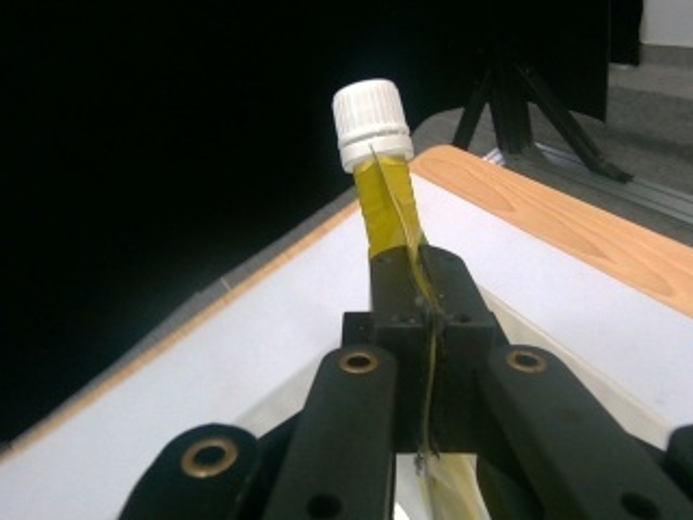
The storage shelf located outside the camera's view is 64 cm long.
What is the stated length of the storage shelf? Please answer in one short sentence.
The storage shelf is stated to be 64 cm long.
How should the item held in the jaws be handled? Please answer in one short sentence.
It should be gripped firmly but gently, so that it neither slips nor is crushed.
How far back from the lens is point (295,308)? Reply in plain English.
The distance between the lens and point (295,308) is 0.396 meters.
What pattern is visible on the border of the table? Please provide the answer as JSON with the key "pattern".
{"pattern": "wood grain"}
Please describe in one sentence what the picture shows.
A black gripper holds a yellow-green object topped with a white cap, with a white surface below and a dark area behind.
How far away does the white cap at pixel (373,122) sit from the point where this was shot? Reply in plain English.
The camera sees the white cap at pixel (373,122) at a depth of 0.109 meters.
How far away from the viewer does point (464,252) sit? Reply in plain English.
Seen from the camera, point (464,252) lies at a depth of 0.361 meters.
